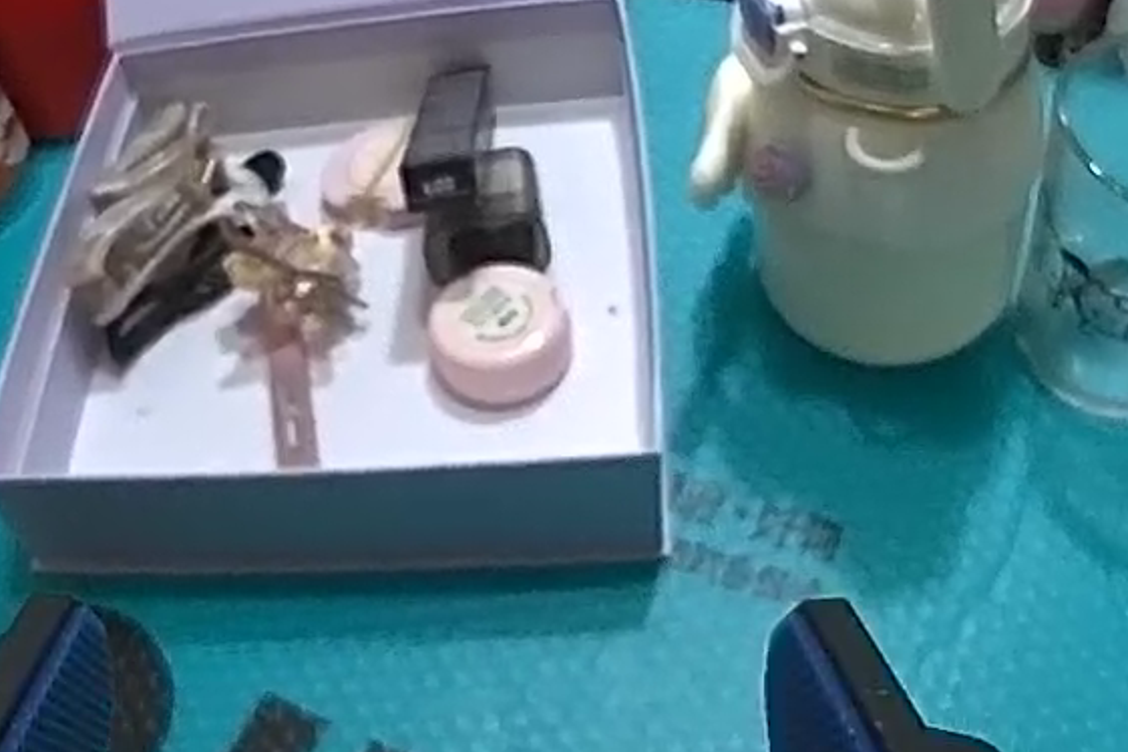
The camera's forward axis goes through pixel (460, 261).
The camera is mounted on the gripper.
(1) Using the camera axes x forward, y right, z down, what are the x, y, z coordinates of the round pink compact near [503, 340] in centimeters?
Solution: (42.0, 2.2, 1.9)
